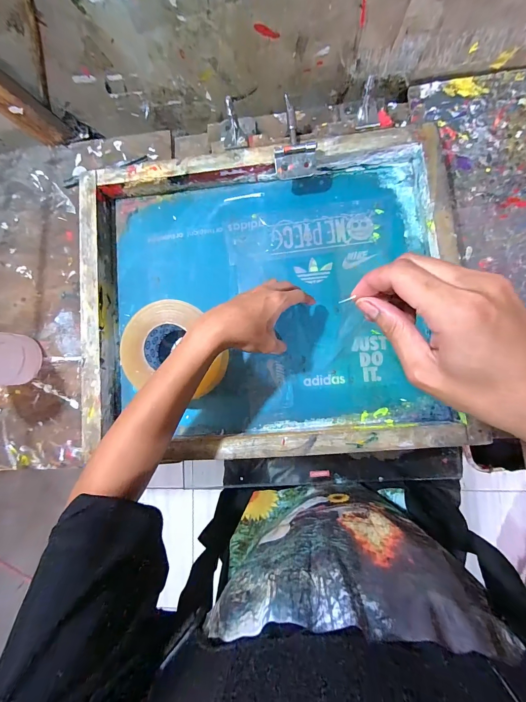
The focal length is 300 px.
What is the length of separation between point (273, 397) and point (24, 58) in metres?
0.616

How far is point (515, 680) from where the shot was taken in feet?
0.785

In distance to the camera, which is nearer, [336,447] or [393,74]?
[336,447]

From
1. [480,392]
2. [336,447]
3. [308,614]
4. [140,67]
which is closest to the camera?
[480,392]

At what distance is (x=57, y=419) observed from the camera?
49.4 cm

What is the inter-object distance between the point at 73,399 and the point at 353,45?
69.0cm

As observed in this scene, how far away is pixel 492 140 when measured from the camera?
0.470m

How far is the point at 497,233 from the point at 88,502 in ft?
2.099

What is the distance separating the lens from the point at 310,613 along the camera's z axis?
0.198 m

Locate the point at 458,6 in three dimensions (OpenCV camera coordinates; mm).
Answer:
(262, -463, 407)

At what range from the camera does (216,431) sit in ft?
1.503

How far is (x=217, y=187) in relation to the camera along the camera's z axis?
19.85 inches

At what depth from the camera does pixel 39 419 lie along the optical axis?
500mm

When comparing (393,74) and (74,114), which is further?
(74,114)

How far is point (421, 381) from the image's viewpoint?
0.629 ft

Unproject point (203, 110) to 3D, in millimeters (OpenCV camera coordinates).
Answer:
(-107, -430, 543)

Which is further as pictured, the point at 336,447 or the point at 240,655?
the point at 336,447

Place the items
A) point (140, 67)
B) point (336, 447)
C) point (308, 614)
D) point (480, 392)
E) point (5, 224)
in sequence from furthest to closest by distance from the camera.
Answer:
1. point (5, 224)
2. point (140, 67)
3. point (336, 447)
4. point (308, 614)
5. point (480, 392)

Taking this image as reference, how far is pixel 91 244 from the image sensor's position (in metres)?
0.472

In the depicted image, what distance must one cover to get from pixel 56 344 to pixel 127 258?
0.186m

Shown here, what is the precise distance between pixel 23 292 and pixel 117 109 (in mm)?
360

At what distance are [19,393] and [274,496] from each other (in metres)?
0.454

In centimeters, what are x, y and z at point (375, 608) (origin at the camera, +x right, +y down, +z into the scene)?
(7.5, 17.1, 20.2)
